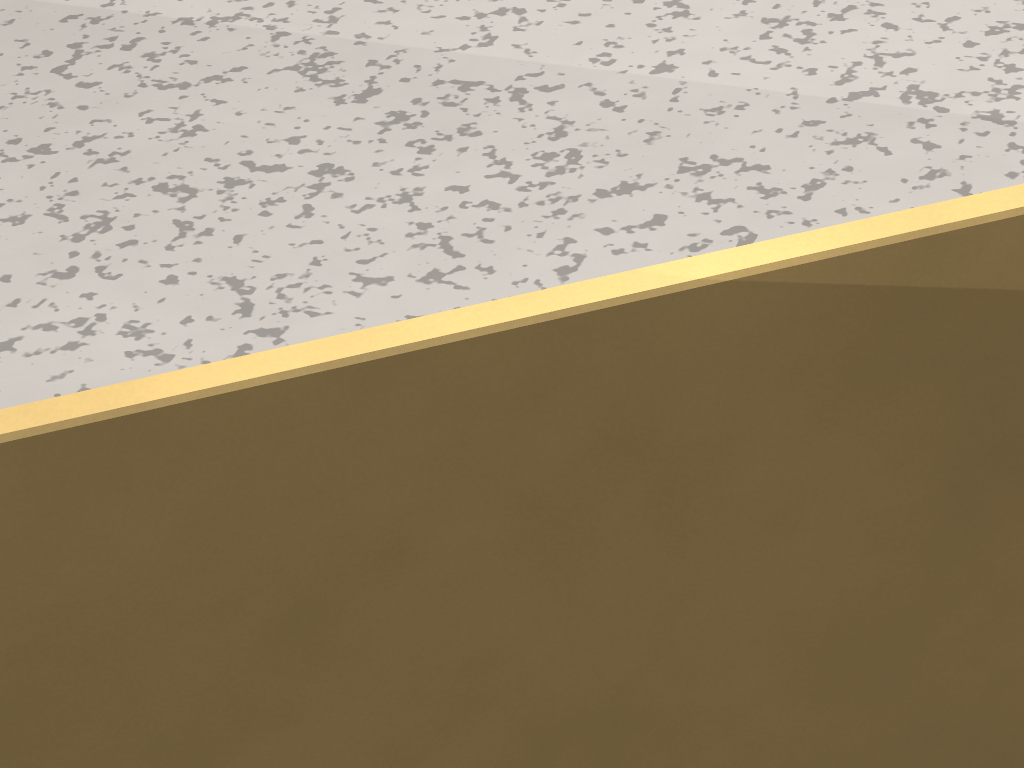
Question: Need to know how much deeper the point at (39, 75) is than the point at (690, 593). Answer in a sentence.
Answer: From the camera, the point at (39, 75) is more distant than the point at (690, 593) by 0.573 meters.

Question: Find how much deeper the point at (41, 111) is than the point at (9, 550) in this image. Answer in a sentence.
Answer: Behind the point at (9, 550), at a greater camera distance, sits the point at (41, 111), by 0.608 meters.

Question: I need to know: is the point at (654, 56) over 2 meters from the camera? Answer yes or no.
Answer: No.

